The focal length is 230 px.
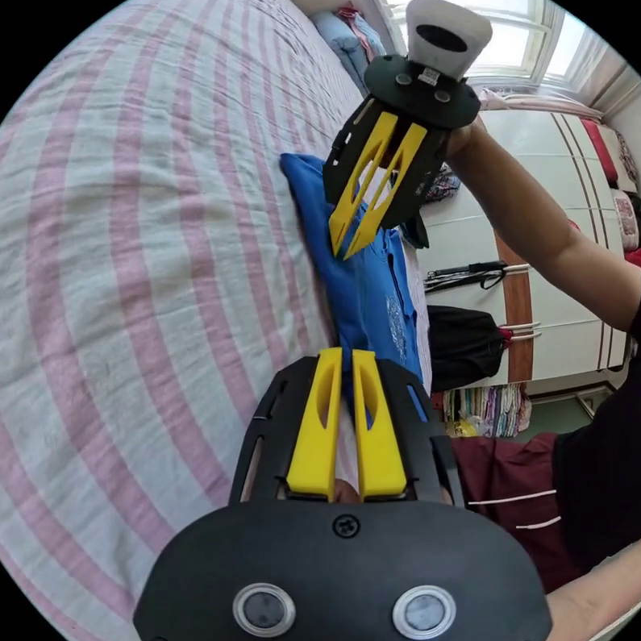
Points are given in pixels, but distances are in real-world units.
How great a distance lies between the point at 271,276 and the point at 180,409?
19.5 centimetres

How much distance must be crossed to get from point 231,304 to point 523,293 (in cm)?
424.5

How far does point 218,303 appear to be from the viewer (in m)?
0.217

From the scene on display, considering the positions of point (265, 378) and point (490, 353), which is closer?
point (265, 378)

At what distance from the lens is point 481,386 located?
10.967 ft

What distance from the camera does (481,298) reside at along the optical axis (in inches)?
121.42

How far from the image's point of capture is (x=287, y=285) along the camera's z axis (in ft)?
1.060

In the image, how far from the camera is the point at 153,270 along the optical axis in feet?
0.524

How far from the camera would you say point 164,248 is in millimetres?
170

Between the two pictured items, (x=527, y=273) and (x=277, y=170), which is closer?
(x=277, y=170)

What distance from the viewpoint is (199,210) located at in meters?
0.208

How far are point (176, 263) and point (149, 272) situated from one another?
0.029 metres

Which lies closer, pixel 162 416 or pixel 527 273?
pixel 162 416

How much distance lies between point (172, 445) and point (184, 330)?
0.096 meters

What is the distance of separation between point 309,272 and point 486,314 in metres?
3.638

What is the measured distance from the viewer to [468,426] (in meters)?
3.457

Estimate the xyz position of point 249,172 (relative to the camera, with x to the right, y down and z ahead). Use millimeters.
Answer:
(-103, -213, 285)

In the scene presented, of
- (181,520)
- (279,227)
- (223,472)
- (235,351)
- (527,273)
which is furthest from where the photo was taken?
(527,273)

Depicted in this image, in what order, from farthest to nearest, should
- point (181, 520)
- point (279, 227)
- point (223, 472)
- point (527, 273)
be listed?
point (527, 273) → point (279, 227) → point (223, 472) → point (181, 520)

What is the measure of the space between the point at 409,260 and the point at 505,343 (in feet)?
9.238

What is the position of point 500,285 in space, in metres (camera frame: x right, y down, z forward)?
(2.816, -0.654, 2.901)

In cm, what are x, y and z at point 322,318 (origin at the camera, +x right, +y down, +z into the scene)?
(0.4, -0.3, 39.5)

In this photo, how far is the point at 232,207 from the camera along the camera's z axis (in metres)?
0.250
